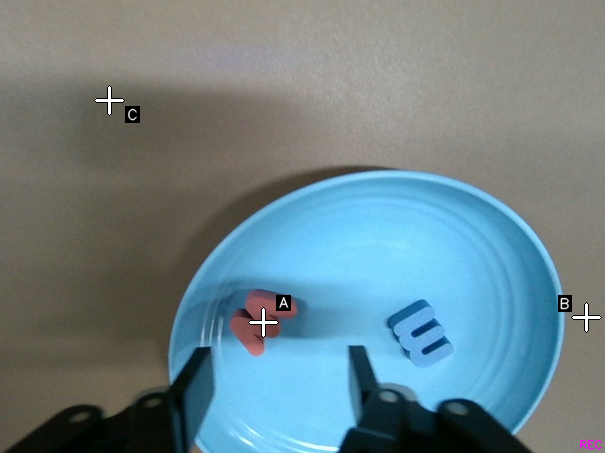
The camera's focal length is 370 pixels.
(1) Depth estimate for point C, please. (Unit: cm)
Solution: 15.2
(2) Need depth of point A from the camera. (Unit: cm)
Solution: 18.0
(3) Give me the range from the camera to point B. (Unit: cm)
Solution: 21.3
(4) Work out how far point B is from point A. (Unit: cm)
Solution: 18.9
